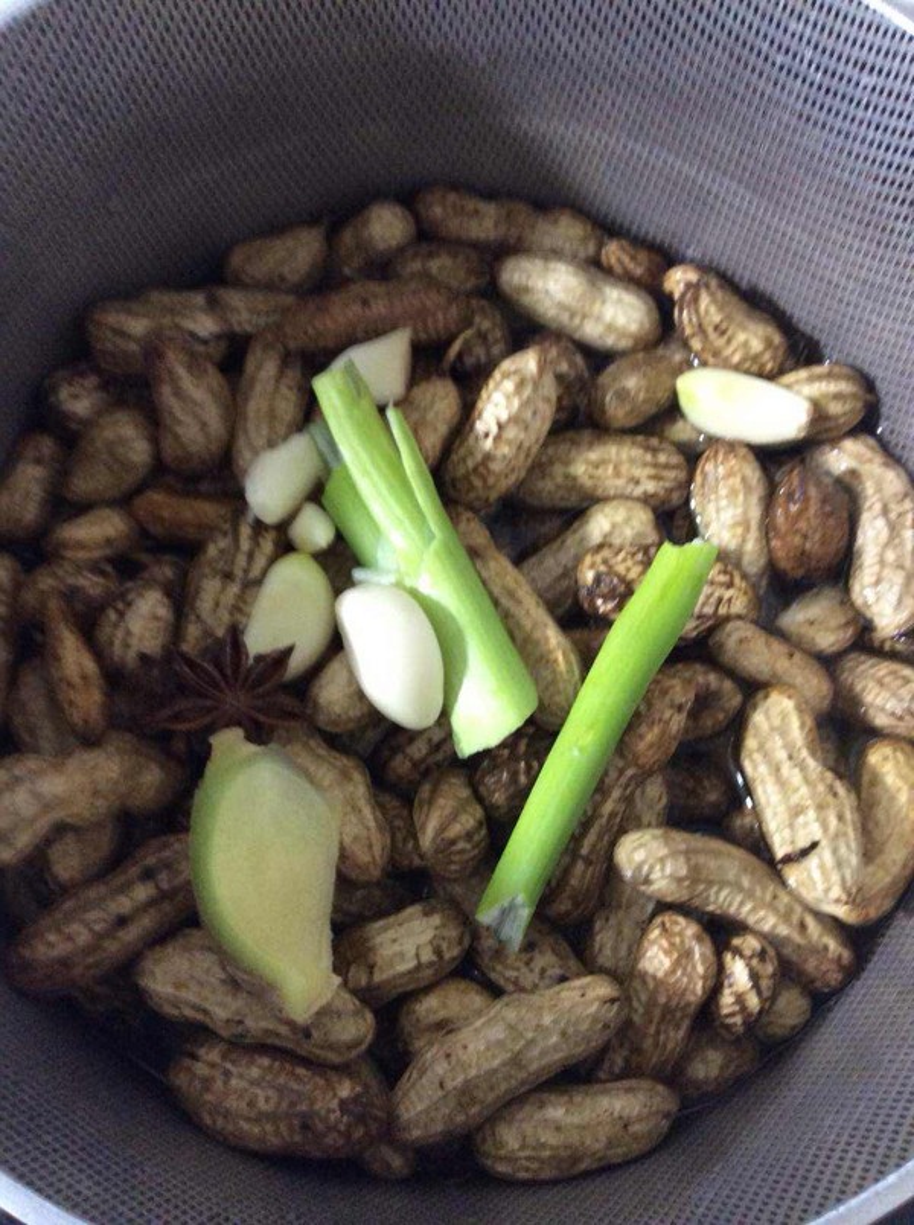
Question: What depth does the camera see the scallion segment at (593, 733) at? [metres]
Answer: about 0.283 meters

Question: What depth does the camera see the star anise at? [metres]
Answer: about 0.285 meters

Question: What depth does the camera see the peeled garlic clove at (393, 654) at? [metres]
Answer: about 0.283 meters

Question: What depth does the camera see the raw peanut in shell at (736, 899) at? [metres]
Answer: about 0.287 meters

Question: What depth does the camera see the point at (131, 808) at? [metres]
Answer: about 0.288 meters

